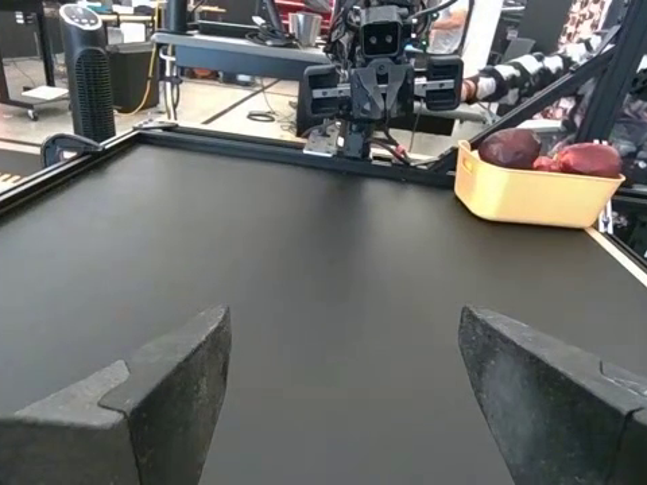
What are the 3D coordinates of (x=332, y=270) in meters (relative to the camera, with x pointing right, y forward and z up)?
(0.008, 0.443, -0.028)

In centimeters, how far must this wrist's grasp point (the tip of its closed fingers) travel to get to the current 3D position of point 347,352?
23.5

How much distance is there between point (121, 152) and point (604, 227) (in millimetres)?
735

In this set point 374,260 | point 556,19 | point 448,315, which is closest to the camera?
point 448,315

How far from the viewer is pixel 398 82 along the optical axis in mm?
512

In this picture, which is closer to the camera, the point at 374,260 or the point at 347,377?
the point at 347,377

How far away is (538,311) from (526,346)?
1.268 ft

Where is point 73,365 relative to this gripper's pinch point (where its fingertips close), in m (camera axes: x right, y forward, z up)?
(-0.175, 0.176, -0.063)

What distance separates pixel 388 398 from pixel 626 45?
2.104ft

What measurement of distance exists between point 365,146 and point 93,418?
70.7 cm

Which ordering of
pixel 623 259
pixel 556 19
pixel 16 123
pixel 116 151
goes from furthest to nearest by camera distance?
pixel 556 19
pixel 16 123
pixel 116 151
pixel 623 259

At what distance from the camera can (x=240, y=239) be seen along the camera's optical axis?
18.58 inches

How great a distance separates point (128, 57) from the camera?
407.5 cm

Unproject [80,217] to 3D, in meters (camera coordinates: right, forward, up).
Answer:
(-0.267, 0.467, 0.027)

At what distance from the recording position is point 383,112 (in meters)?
0.51

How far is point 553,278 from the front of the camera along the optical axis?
487 mm

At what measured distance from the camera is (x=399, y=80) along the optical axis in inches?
20.17

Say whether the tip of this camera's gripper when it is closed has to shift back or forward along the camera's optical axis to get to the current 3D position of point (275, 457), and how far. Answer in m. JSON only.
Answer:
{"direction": "forward", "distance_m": 0.139}

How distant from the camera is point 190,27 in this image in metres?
1.12

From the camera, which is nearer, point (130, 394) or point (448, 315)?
point (130, 394)

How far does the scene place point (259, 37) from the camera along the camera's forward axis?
1.12m

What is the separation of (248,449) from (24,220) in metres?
0.37

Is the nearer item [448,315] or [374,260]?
[448,315]

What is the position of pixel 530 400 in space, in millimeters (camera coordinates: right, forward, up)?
(37, 78, -28)

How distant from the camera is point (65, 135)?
59.0cm

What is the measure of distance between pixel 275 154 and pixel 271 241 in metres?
0.29

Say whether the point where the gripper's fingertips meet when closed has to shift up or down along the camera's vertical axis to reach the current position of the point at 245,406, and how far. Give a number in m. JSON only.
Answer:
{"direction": "down", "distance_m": 0.085}
